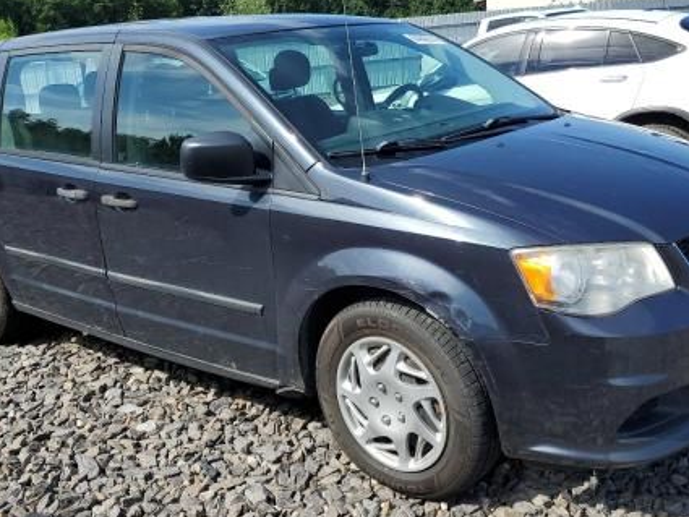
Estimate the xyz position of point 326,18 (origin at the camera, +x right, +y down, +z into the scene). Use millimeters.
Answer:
(-89, -1204, 4187)

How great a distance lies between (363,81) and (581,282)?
162cm

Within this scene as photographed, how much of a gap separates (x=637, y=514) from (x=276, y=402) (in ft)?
5.74

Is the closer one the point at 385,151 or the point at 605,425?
the point at 605,425

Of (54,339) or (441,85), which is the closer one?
(441,85)

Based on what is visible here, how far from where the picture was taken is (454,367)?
283cm

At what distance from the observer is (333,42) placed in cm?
390

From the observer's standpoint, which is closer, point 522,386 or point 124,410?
point 522,386

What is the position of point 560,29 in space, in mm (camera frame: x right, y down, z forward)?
(2023, -2145, 7796)

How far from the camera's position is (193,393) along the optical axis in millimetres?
4246

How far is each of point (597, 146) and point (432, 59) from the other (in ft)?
3.50

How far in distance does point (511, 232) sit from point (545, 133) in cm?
104

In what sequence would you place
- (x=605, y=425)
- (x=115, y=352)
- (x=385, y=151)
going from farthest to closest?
(x=115, y=352), (x=385, y=151), (x=605, y=425)

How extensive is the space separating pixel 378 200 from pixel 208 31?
4.46 ft

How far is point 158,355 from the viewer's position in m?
3.99

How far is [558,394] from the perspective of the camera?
2.70 meters

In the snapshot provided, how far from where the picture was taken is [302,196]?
318cm

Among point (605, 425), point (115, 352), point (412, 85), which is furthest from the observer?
point (115, 352)

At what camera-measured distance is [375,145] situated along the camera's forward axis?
131 inches

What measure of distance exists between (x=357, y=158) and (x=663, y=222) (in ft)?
3.73

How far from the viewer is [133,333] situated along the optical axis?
4040 millimetres

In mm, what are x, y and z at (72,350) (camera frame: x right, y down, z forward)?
(-1607, 544, 4991)

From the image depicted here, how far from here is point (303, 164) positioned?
126 inches
